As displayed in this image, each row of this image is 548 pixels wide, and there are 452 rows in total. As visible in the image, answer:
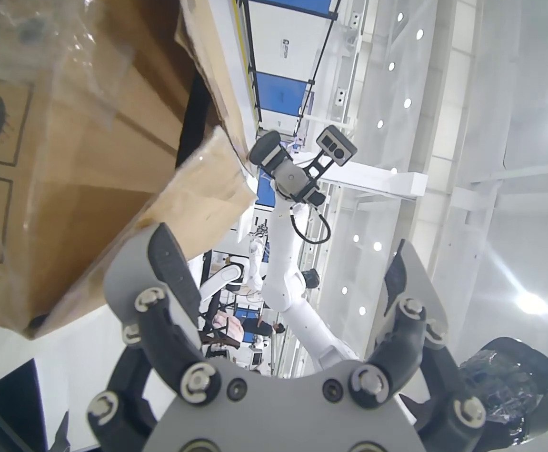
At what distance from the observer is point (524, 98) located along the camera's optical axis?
3.083 meters

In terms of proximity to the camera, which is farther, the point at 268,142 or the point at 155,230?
the point at 268,142

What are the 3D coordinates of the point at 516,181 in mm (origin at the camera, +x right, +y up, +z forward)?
(4000, 737, 3342)

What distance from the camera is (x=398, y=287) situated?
94mm

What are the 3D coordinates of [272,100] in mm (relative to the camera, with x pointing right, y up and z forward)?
(-36, 2348, 4260)

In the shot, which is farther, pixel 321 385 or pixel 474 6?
pixel 474 6

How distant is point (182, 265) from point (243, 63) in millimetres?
3940

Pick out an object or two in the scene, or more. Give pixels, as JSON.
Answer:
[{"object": "box wall", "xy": [69, 144]}]

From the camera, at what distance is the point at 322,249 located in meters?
6.600

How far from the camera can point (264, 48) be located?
3.105 m

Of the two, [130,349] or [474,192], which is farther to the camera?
[474,192]

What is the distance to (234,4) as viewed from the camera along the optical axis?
238.4 centimetres

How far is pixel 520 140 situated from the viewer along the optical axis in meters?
3.183

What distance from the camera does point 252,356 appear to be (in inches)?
154.81

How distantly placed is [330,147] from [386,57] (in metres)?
6.922

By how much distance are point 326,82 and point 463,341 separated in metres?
6.224

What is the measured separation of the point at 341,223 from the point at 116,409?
677.4 cm

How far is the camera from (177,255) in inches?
4.16
